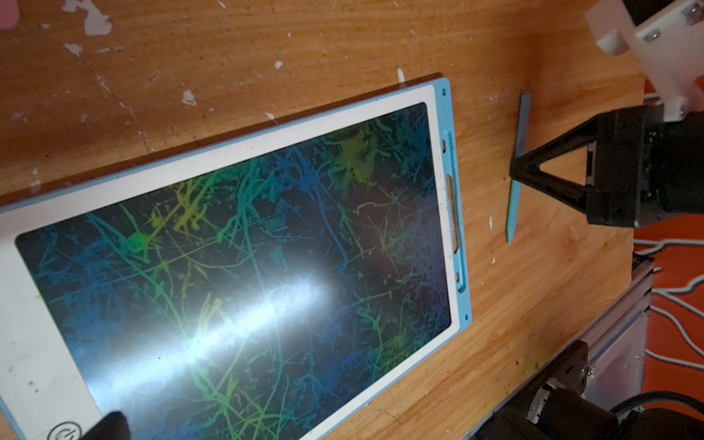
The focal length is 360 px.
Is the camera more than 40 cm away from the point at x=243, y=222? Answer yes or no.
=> no
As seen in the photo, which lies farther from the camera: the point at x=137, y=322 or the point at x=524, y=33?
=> The point at x=524, y=33 lies farther out.
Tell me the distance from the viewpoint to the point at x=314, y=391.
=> I'd estimate 22.7 cm.
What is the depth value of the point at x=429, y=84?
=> Maybe 24.7 cm.
